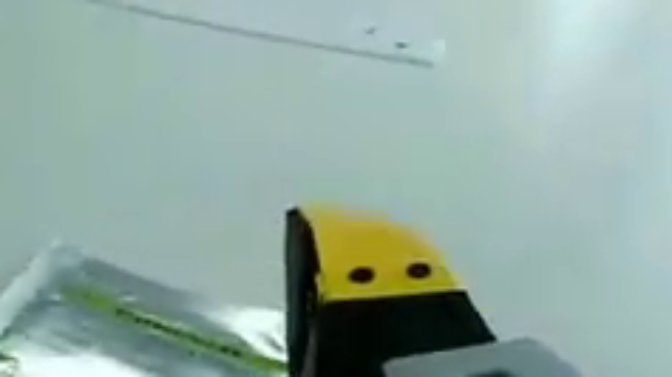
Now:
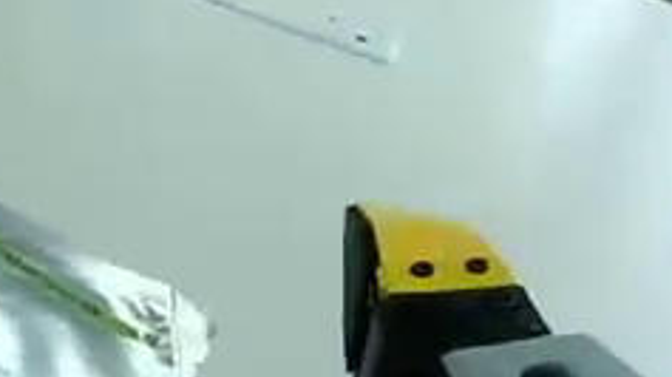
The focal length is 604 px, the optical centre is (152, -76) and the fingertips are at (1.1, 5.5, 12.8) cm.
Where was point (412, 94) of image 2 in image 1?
[459, 91]
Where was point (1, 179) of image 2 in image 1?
[112, 245]
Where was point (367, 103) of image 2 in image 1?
[418, 106]
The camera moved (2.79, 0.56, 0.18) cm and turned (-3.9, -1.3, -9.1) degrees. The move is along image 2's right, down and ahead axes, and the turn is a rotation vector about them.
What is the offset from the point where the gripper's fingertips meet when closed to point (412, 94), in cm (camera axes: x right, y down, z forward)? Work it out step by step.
Match in image 1: (459, 91)
Lens distortion: too large to triangulate
Depth: about 34.4 cm
Right of the camera: about 16.4 cm
Down from the camera: about 10.8 cm
Offset = (right, down, depth) - fingertips = (16.4, 10.8, 34.4) - (1.1, 5.5, 12.8) = (15.3, 5.3, 21.6) cm
Would closing now pinch that exact spot? no
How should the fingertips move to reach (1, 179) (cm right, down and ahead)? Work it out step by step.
Match in image 1: (112, 245)
Lens distortion: large, but it mostly cancels out here
Corrected for the turn = (112, 245) rotated by (3.9, 1.3, 9.1) degrees = (81, 185)
Shift in x = 81 - 1 = 80 px
Pixels from centre = 81 - 152 = -71 px
Depth = (focal length * move right - pixels from centre * move ahead) / shift = (604 * 2.79 - (-71) * 0.18) / 80 = (1685.16 - (-12.78)) / 80 = 1697.94 / 80 = 21.2 cm
Right of the camera: about -5.8 cm
Down from the camera: about 9.8 cm
Offset = (right, down, depth) - fingertips = (-5.8, 9.8, 21.2) - (1.1, 5.5, 12.8) = (-6.9, 4.3, 8.4) cm
Would closing now pinch that exact spot? no
